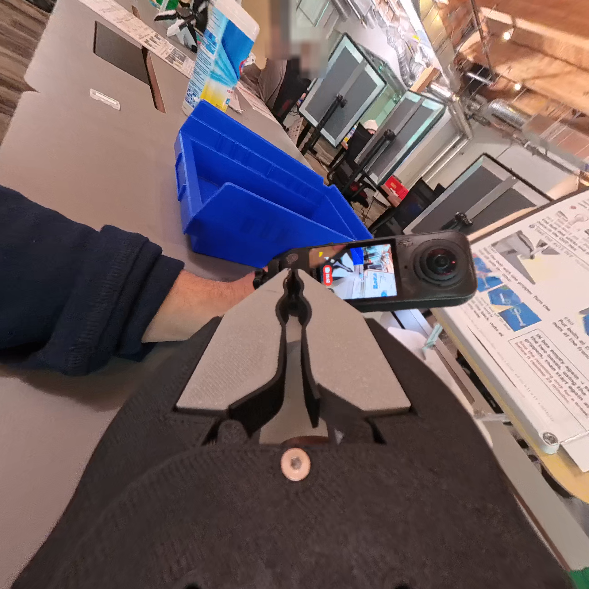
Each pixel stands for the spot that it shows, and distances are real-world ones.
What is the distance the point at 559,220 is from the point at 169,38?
1340mm

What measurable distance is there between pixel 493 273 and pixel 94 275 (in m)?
0.46

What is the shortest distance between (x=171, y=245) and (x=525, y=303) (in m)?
0.46

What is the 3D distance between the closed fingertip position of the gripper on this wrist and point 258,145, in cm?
34.7

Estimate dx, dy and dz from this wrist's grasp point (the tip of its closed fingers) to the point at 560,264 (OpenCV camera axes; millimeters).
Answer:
(362, -27, 184)

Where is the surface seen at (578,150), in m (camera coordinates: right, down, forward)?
(4.320, -2.198, 3.764)

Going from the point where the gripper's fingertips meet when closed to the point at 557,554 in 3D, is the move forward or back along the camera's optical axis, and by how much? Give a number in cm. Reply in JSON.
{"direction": "forward", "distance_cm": 19.4}

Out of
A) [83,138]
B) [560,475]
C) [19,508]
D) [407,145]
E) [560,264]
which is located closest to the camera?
[19,508]

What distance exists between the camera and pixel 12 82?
1405mm

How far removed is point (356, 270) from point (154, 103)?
1.950 feet

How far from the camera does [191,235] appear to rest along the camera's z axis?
26.8cm

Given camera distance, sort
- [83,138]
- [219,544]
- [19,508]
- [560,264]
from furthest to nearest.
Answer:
[560,264]
[83,138]
[19,508]
[219,544]

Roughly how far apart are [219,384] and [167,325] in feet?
0.40

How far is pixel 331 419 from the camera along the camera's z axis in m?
0.07

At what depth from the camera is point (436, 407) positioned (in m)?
0.06

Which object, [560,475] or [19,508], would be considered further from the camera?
[560,475]

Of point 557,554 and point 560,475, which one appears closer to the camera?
point 560,475

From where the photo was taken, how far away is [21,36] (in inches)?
68.74

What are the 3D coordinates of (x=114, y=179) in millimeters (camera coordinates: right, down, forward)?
(-211, -135, 290)

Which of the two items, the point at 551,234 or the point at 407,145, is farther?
the point at 407,145

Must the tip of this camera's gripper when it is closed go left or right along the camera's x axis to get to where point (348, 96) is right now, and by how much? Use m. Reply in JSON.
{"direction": "right", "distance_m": 0.240}

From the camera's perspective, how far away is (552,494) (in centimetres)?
45.5

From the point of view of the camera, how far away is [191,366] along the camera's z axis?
7.5 centimetres

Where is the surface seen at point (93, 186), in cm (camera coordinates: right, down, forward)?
(-21.5, -11.5, 26.4)

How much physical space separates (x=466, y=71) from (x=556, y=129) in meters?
2.16

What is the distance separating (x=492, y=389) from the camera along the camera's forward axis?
1.030 ft

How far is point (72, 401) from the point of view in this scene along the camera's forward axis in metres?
0.15
